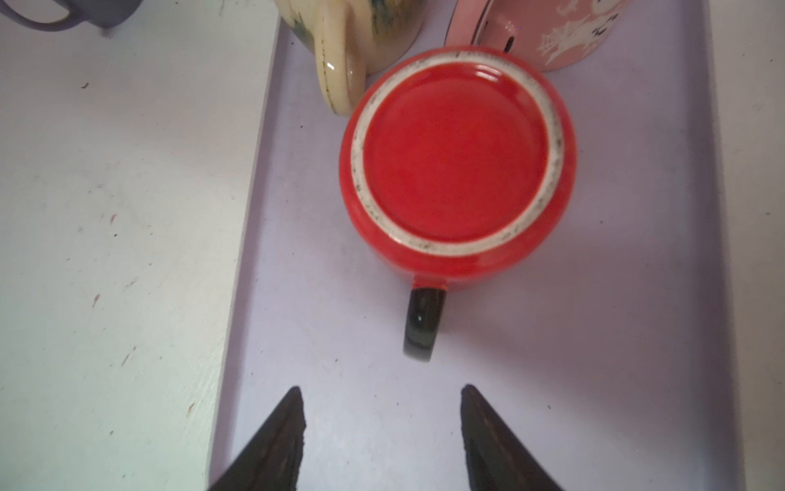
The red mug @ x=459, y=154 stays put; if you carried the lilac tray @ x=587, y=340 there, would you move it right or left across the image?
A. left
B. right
A.
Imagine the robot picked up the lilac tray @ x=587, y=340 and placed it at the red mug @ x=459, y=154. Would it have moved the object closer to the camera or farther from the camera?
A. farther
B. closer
B.
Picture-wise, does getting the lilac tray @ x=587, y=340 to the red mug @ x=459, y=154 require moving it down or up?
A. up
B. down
A.
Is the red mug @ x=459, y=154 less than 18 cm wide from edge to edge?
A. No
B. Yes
B.
